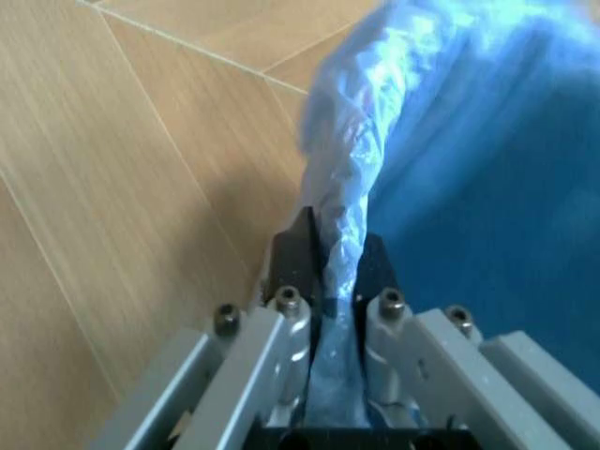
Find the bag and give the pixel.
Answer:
(341, 226)

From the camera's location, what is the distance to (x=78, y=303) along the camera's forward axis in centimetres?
26.8

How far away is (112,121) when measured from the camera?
324mm

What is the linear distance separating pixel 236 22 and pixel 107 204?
25.5 cm

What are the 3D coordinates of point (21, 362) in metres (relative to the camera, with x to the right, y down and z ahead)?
(-0.224, 0.082, 0.243)

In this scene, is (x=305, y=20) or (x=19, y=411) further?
(x=305, y=20)

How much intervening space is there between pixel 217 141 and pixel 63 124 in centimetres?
15.4

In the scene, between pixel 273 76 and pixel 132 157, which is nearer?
pixel 132 157

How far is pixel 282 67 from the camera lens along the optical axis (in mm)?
427

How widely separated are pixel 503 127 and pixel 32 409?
1.222ft

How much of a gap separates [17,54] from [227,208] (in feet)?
0.799

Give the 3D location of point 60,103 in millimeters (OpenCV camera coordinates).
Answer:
(-246, -96, 311)

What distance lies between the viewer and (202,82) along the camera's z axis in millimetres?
376

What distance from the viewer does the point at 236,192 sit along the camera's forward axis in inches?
13.77

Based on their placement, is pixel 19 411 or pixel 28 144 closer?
pixel 19 411

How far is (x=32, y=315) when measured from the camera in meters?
0.254

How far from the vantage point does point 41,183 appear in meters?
0.285

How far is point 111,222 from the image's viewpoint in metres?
0.296
